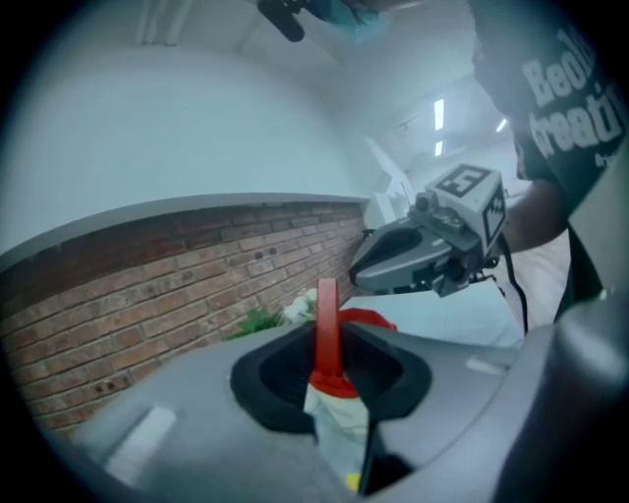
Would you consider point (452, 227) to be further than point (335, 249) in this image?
No

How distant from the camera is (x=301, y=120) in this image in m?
0.913

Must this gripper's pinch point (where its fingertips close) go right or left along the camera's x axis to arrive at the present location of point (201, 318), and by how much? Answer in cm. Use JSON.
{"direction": "left", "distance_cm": 41.4}

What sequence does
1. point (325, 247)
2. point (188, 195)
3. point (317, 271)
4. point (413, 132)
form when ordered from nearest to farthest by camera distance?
point (188, 195) < point (317, 271) < point (325, 247) < point (413, 132)

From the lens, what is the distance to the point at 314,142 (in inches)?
36.81

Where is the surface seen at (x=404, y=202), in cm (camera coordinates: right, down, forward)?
(167.0, -93.2, 264.4)

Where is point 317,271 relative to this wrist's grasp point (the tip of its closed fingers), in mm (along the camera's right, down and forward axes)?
(-21, 75, 746)

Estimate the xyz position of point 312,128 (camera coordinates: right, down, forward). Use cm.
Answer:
(-6.5, -97.3, 98.9)

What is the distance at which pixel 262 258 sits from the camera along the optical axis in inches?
24.85

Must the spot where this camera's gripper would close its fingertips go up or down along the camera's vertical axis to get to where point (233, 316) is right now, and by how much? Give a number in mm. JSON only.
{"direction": "down", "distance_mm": 199}

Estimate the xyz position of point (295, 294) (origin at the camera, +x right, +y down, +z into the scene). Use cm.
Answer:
(-12.2, 22.1, 70.8)

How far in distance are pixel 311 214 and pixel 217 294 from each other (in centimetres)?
68.0

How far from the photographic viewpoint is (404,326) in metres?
0.495

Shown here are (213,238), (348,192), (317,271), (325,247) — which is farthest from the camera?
(348,192)

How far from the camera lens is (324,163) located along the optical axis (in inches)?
37.50

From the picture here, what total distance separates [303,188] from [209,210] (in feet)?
1.477

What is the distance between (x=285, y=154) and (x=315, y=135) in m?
0.520

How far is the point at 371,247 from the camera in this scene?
0.162 m

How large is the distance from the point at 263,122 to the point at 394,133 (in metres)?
3.316

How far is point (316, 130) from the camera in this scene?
1032mm

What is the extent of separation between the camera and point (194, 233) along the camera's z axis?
0.446 metres

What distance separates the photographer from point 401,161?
3.754 meters

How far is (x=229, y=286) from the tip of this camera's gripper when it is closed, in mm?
534

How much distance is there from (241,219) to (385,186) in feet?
5.034

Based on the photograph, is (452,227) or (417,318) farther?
(417,318)

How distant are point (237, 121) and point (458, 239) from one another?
2.978 ft

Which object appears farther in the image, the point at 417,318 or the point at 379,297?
the point at 379,297
